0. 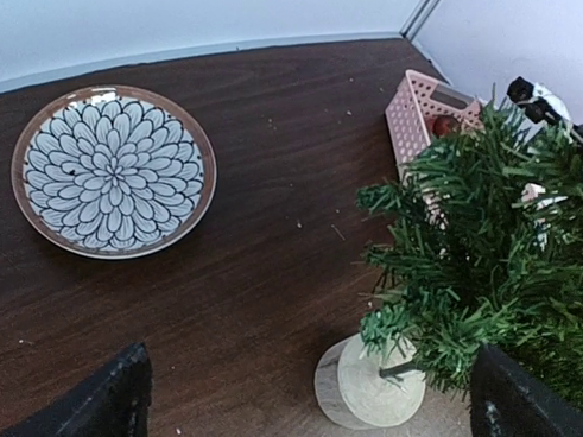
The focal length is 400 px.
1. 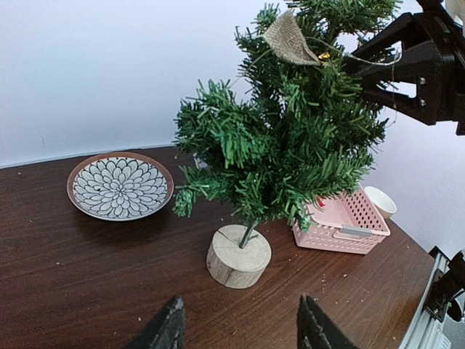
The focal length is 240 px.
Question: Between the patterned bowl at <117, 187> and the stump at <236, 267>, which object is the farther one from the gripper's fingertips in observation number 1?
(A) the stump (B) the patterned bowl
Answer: B

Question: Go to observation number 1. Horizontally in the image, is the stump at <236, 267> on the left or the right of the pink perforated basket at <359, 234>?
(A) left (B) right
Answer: A

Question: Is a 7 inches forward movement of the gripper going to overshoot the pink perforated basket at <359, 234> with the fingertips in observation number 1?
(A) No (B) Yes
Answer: A

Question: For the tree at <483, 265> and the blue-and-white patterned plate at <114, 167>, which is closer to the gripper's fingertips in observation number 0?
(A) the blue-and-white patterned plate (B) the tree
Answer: B

